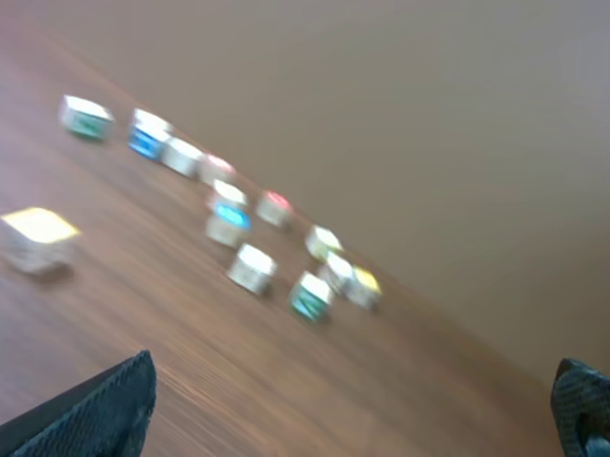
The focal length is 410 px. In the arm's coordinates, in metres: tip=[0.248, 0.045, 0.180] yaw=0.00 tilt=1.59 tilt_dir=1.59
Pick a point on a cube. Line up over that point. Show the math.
Cube: pixel (38, 238)
Going straight down, the gripper lands: below the picture
Gap right in the picture ~ -0.157 m
Gap up in the picture ~ 0.185 m
Picture right, in the arm's axes = (cos(yaw), sin(yaw)) = (cos(0.00), sin(0.00)) = (1.000, 0.000)
Picture up, in the arm's axes = (-sin(yaw), cos(yaw)) = (0.000, 1.000)
Move = gap right * picture right + gap up * picture up = -0.157 * (1.000, 0.000) + 0.185 * (0.000, 1.000) = (-0.157, 0.185) m
Goal = tip + move = (0.248, 0.045) + (-0.157, 0.185) = (0.091, 0.230) m
Distance to move = sqrt((-0.157)**2 + 0.185**2) = 0.243 m
Lined up already (within 0.02 m)? 0.243 >= 0.02, so no
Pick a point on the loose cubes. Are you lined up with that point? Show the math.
Loose cubes: pixel (253, 265)
Going straight down, the gripper lands: below the picture
Gap right in the picture ~ -0.014 m
Gap up in the picture ~ 0.291 m
Picture right, in the arm's axes = (cos(yaw), sin(yaw)) = (cos(0.00), sin(0.00)) = (1.000, 0.000)
Picture up, in the arm's axes = (-sin(yaw), cos(yaw)) = (0.000, 1.000)
Move = gap right * picture right + gap up * picture up = -0.014 * (1.000, 0.000) + 0.291 * (0.000, 1.000) = (-0.014, 0.291) m
Goal = tip + move = (0.248, 0.045) + (-0.014, 0.291) = (0.234, 0.336) m
Distance to move = sqrt((-0.014)**2 + 0.291**2) = 0.291 m
Lined up (within 0.02 m)? 0.291 >= 0.02, so no
